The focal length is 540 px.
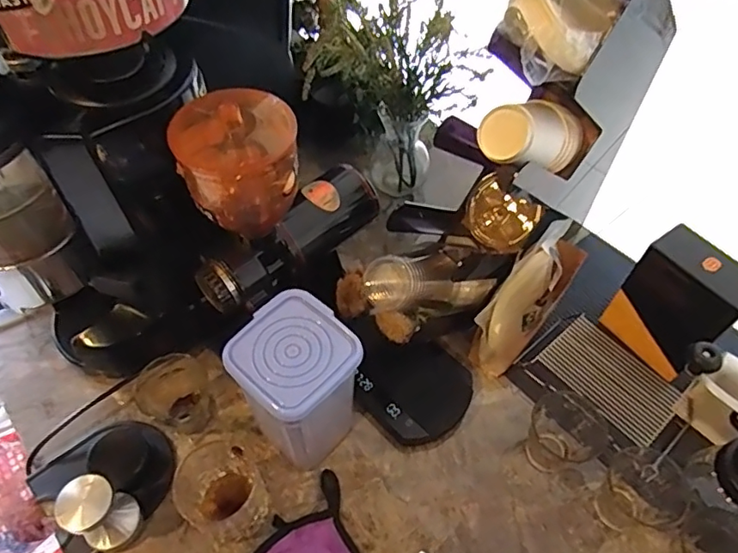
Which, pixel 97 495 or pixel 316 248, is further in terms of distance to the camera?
pixel 316 248

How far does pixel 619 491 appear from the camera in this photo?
1.985 ft

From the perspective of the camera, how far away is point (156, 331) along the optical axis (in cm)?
64.9

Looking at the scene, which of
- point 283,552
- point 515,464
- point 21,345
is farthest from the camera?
point 21,345

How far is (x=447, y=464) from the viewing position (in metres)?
0.627

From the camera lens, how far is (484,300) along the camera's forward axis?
674mm

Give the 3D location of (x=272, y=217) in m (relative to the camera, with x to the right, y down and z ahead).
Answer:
(-0.089, -0.055, 0.500)

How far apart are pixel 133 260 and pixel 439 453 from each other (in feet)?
1.341

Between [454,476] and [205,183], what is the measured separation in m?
0.424

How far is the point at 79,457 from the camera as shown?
61.5cm

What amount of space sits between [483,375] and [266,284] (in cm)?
31.3

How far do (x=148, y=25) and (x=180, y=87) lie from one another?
0.275 feet

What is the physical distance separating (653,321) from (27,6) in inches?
27.04

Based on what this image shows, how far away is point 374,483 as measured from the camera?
612 mm

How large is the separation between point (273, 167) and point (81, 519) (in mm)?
375

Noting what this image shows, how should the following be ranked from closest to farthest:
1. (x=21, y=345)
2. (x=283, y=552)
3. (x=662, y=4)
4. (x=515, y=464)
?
(x=662, y=4), (x=283, y=552), (x=515, y=464), (x=21, y=345)

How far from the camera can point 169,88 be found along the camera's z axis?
0.496 m

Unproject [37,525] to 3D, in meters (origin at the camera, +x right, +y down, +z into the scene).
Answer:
(-0.811, 0.611, 1.318)

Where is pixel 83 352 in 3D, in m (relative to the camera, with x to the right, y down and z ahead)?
(-0.334, 0.089, 0.630)

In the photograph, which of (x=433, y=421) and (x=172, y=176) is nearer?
(x=172, y=176)

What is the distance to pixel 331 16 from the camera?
2.504 ft

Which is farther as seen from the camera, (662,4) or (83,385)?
(83,385)

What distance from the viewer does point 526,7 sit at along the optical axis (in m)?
0.468
